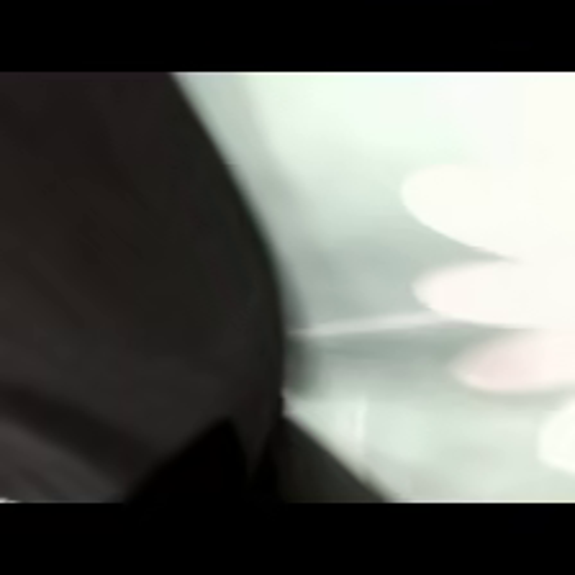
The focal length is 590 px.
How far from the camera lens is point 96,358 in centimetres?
23.9

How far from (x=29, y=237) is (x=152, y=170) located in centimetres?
6.7

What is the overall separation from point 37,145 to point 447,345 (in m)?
0.133

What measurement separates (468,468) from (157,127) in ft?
0.443

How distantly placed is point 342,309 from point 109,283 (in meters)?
0.085

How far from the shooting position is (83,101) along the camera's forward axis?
16.0cm

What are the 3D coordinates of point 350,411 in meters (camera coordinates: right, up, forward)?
(0.032, -0.030, 0.188)

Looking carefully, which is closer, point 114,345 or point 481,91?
point 481,91

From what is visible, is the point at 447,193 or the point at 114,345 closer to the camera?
the point at 447,193

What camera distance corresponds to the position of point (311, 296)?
166 millimetres

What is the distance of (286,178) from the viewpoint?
0.145 meters

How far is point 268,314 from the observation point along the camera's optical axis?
17.7 centimetres

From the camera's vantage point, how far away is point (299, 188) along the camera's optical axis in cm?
14.5

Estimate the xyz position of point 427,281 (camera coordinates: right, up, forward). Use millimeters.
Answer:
(43, 9, 143)

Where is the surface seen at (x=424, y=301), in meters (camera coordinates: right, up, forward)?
(0.044, 0.005, 0.149)

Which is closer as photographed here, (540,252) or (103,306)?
(540,252)

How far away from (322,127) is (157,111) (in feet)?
0.156

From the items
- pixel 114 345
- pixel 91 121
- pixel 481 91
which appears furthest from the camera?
pixel 114 345

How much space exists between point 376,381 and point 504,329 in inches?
1.71

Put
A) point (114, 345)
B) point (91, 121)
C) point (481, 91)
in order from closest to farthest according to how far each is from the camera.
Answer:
point (481, 91)
point (91, 121)
point (114, 345)

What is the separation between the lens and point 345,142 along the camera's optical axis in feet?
0.420

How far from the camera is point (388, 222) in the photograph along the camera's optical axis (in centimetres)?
13.6

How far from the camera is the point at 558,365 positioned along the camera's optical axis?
14.2 cm
